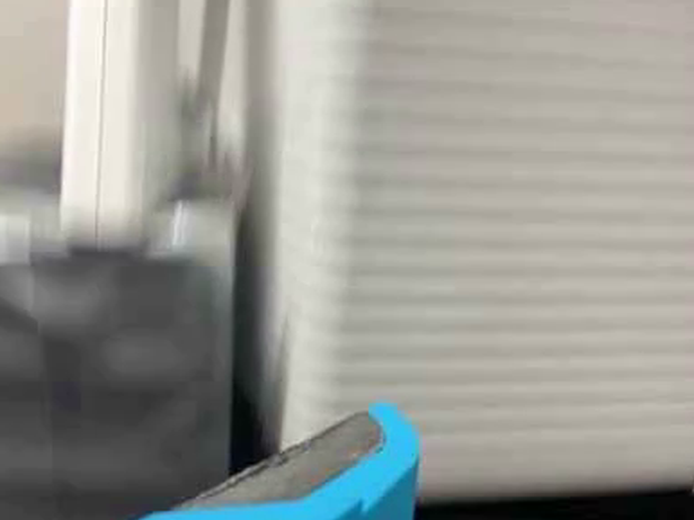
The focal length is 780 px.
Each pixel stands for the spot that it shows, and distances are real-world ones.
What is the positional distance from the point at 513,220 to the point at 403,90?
4.7 cm

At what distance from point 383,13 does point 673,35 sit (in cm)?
7.3

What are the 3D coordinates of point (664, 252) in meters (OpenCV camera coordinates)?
(0.088, -0.001, 0.229)

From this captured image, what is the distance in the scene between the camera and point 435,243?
0.708ft

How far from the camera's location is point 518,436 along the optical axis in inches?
9.46

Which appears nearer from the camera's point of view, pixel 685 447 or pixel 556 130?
pixel 556 130

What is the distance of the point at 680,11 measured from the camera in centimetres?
20.8

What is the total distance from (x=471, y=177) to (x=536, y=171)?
0.057ft

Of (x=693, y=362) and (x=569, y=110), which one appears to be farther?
(x=693, y=362)

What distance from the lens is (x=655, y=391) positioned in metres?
0.245

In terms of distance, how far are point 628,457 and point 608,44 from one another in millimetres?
125

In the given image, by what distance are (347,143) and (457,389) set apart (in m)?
0.079

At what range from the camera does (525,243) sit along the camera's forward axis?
0.719 ft

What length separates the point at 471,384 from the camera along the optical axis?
0.230 m

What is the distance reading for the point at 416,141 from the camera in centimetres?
20.4

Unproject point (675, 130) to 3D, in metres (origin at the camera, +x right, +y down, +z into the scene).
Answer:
(0.085, -0.033, 0.218)

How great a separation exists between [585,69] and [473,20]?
0.104 feet

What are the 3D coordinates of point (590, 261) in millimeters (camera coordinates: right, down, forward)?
(67, 1, 225)

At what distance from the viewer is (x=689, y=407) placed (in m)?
0.248

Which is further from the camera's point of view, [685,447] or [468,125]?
[685,447]

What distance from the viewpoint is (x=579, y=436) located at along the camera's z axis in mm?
245
